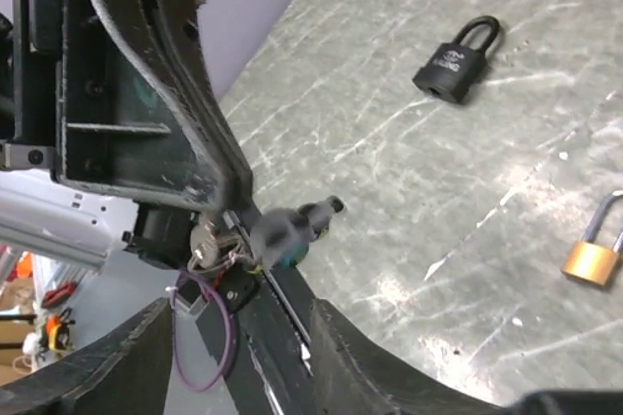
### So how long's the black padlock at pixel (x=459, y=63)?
About 9.3 centimetres.

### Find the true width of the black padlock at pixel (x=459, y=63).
About 5.1 centimetres.

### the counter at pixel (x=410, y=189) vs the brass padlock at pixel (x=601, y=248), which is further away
The counter.

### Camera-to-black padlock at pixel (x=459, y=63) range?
About 46.7 centimetres.

